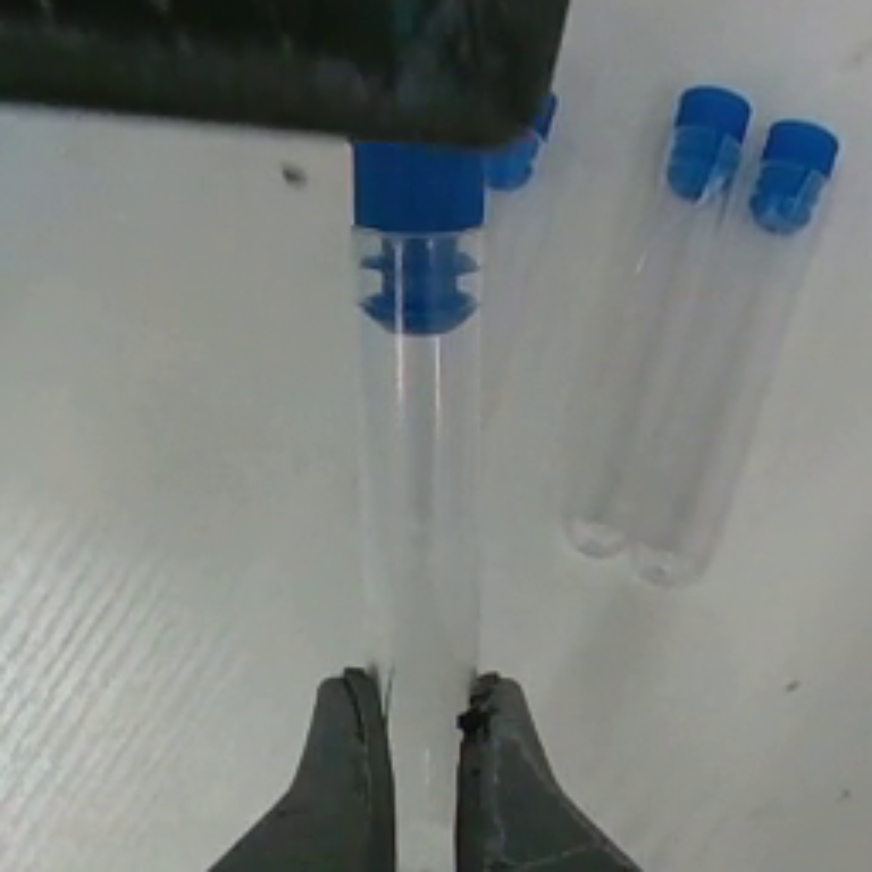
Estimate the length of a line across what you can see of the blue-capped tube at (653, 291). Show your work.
Physical span ≈ 8.3 cm
Edges: (576, 548), (714, 91)
Span in pixels = √((714 − 576)² + (548 − 91)²) = 477 px
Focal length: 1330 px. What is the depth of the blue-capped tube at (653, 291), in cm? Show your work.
Distance from the camera = focal length × physical span / span in pixels = 1330 × 8.3 / 477 = 23.1 cm
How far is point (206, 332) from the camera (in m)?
0.236
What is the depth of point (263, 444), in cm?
23.4
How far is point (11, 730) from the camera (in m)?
0.229
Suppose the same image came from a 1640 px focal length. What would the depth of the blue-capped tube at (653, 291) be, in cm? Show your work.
Distance from the camera = focal length × physical span / span in pixels = 1640 × 8.3 / 477 = 28.5 cm
